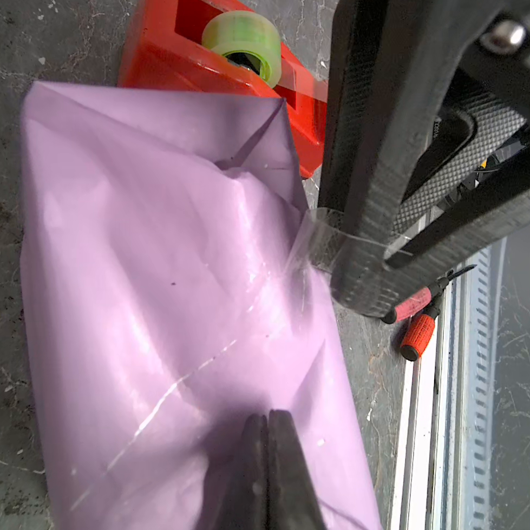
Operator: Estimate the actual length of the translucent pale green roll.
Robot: about 4.3 cm
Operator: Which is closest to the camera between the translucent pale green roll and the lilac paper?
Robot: the lilac paper
